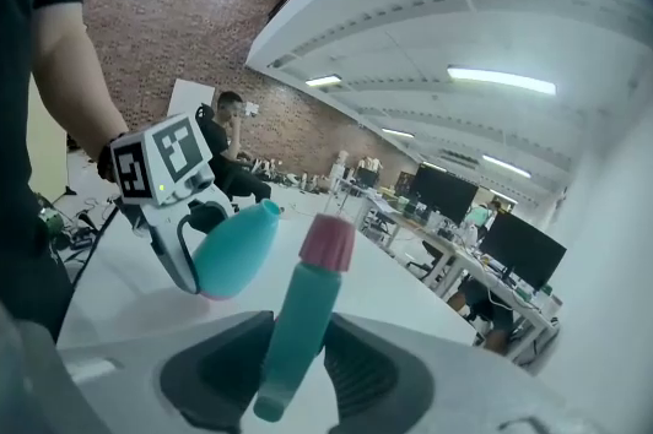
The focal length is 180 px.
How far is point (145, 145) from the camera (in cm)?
11.6
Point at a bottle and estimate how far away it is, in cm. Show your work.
Location: (233, 250)
Endpoints: (213, 229), (259, 265)
Span in the image = sqrt((259 - 213)**2 + (265 - 229)**2) = 58 px
Actual span ~ 6.4 cm
Distance from the camera = focal length * actual span / span in the image = 180 * 6.4 / 58 = 19.9 cm
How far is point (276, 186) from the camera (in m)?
4.01
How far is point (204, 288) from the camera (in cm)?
19.4
